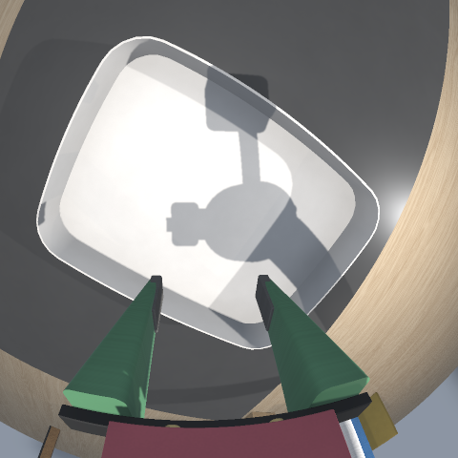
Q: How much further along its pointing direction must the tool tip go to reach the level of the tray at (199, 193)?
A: 10.3 centimeters
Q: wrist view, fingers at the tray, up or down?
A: up
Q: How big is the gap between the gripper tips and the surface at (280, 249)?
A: 13.4 centimeters
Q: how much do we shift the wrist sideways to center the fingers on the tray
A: 0.5 centimeters to the left
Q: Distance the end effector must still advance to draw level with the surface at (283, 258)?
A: 10.1 centimeters
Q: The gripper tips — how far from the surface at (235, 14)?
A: 24.6 centimeters
